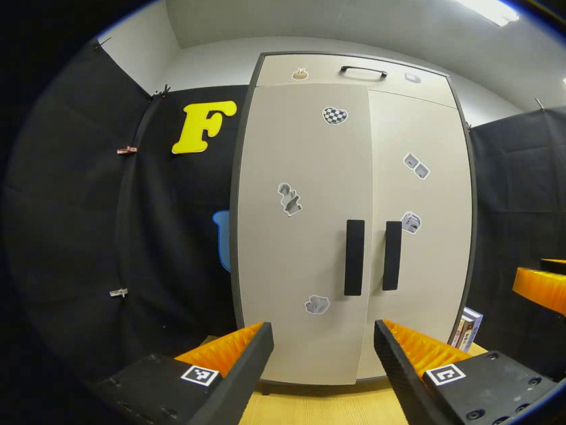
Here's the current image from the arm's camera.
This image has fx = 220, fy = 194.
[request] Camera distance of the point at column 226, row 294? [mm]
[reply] 928 millimetres.
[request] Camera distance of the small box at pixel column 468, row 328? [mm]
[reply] 400 millimetres.
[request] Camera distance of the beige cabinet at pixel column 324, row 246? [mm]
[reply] 352 millimetres.
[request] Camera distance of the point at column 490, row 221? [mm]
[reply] 715 millimetres.
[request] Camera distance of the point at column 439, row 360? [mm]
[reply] 60 millimetres.
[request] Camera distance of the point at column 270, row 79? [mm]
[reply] 440 millimetres.
